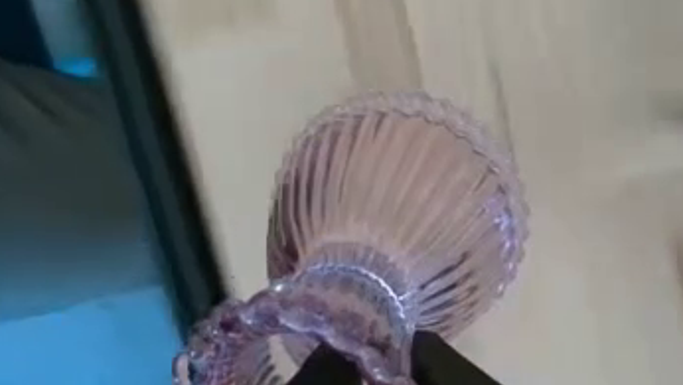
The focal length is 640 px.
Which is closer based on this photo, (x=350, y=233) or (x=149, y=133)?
(x=350, y=233)

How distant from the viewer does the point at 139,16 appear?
0.248m

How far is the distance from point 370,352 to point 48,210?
47.8cm

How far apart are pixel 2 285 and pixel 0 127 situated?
0.418 feet

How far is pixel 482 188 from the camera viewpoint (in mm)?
128

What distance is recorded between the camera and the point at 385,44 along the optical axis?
23.5cm

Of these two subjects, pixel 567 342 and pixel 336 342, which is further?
pixel 567 342

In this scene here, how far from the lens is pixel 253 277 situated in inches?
10.26

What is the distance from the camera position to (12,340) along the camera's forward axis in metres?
1.219

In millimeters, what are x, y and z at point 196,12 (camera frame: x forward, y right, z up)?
(244, -54, 66)

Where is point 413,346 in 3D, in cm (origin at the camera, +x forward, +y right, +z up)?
(9.7, 1.1, -2.4)

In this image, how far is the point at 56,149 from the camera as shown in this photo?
51.4 centimetres

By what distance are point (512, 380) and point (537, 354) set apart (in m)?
0.015

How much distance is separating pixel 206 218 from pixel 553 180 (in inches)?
5.28

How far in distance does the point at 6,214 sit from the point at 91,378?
820mm

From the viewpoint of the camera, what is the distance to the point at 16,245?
1.647 feet

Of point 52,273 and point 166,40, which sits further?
point 52,273

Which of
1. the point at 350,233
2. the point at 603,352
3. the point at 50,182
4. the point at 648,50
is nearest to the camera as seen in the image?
the point at 350,233

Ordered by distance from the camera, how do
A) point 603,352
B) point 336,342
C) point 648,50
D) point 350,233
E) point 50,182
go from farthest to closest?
point 50,182 > point 603,352 > point 648,50 > point 350,233 > point 336,342

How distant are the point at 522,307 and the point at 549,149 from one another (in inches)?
2.38

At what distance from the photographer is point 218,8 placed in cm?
24.3

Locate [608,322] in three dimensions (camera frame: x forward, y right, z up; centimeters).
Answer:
(23.9, 10.1, -4.9)

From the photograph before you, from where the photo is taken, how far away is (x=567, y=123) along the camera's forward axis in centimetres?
22.9
